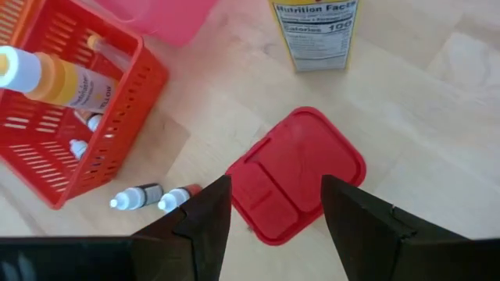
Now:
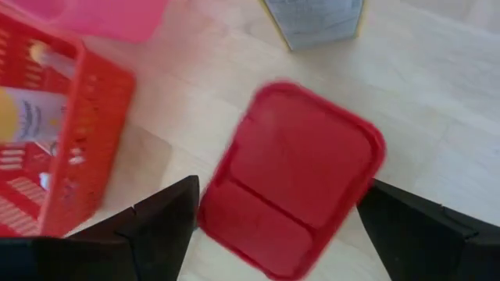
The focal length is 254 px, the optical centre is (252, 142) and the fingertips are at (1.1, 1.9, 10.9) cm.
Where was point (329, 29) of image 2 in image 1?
[326, 60]
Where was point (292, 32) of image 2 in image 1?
[300, 58]
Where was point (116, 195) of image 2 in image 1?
[133, 168]
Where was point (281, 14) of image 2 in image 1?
[294, 44]
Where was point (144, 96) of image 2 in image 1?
[174, 90]
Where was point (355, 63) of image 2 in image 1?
[344, 88]
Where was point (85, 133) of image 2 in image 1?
[123, 113]
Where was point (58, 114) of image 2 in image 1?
[104, 91]
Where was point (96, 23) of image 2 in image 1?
[153, 25]
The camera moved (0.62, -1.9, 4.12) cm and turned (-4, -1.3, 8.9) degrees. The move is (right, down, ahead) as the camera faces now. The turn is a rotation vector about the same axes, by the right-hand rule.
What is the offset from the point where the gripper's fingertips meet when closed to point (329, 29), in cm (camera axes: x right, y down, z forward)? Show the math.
Match in image 1: (326, 60)
Lens distortion: small
Without the rotation = (326, 60) rotated by (4, 1.3, -8.9) degrees = (319, 28)
Parallax in x = 319 - 329 = -10 px
Pixels from centre = 319 - 252 = 67 px
Depth = (focal length * move right - pixels from centre * move ahead) / parallax = (254 * 0.62 - 67 * 4.12) / (-10) = (157.48 - 276.04) / (-10) = -118.56 / (-10) = 11.9 cm
Right of the camera = (x - centre x) * depth / focal length = (329 - 252) * 11.9 / 254 = 3.6 cm
Down from the camera = (y - centre y) * depth / focal length = (29 - 142) * 11.9 / 254 = -5.3 cm
Offset = (right, down, depth) - fingertips = (3.6, -5.3, 11.9) - (1.1, 1.9, 10.9) = (2.5, -7.2, 1.0) cm
Would the fingertips close on that exact spot? no
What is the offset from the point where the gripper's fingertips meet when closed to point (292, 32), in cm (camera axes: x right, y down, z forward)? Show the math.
Match in image 1: (300, 58)
Lens distortion: small
Without the rotation = (300, 58) rotated by (4, 1.3, -8.9) degrees = (292, 30)
Parallax in y = 30 - 32 = -2 px, too small to triangulate
Depth by eye: about 12.4 cm
Right of the camera = (x - centre x) * depth / focal length = (292 - 252) * 12.4 / 254 = 2.0 cm
Down from the camera = (y - centre y) * depth / focal length = (32 - 142) * 12.4 / 254 = -5.4 cm
Offset = (right, down, depth) - fingertips = (2.0, -5.4, 12.4) - (1.1, 1.9, 10.9) = (0.9, -7.3, 1.5) cm
Would the fingertips close on that exact spot? no
